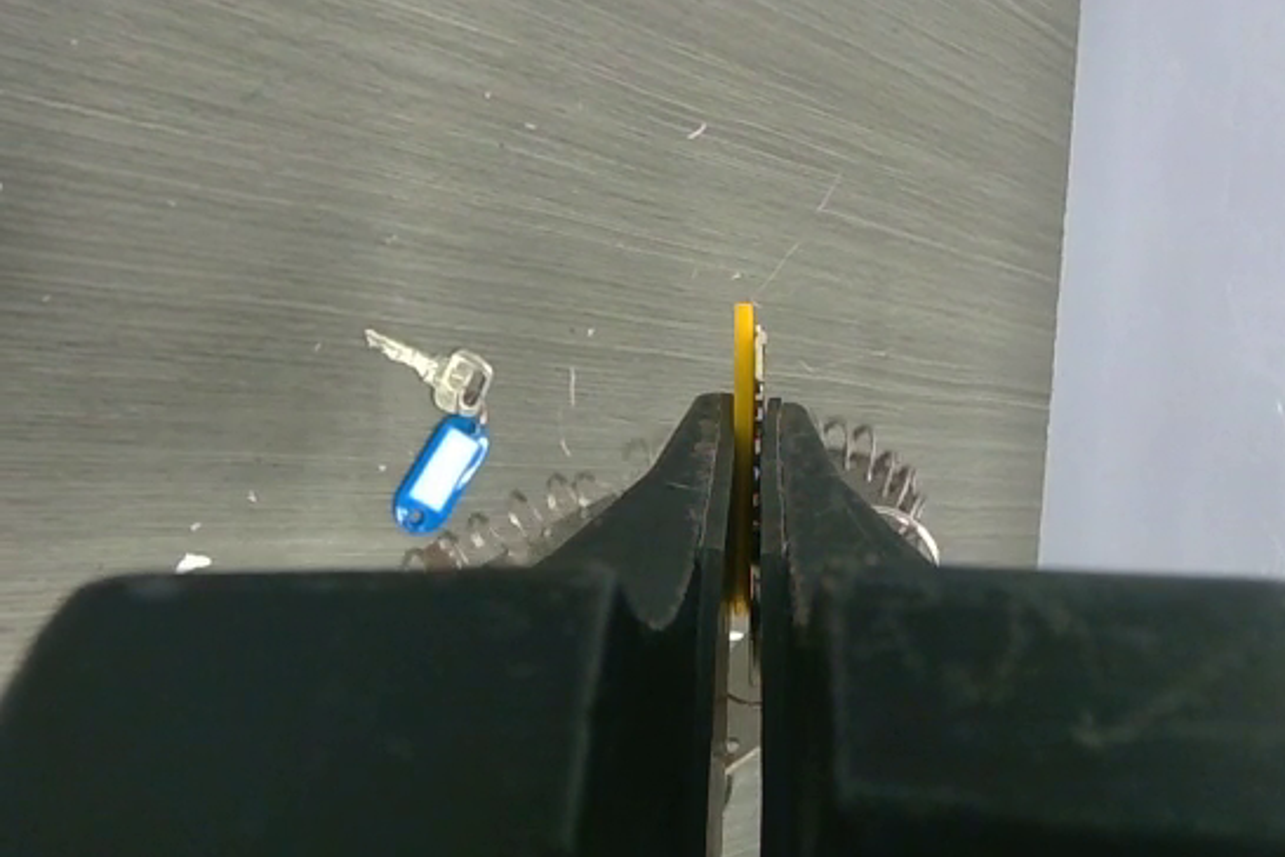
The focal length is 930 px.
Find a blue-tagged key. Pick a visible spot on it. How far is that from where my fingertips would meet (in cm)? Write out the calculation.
Where the fingertips would meet: at (739, 420), depth ≈ 14.9 cm
Blue-tagged key: at (436, 481), depth ≈ 35.6 cm
Forward = object depth - fingertip depth = 35.6 - 14.9 = 20.7 cm
Right of the fingertips ≈ -12.0 cm
Down from the fingertips ≈ 4.8 cm
Distance = sqrt(forward^2 + right^2 + down^2) = sqrt(20.7^2 + (-12.0)^2 + 4.8^2) = 24.4 cm
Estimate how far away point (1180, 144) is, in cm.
66.4
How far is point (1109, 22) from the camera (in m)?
0.720
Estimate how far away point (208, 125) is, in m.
0.310
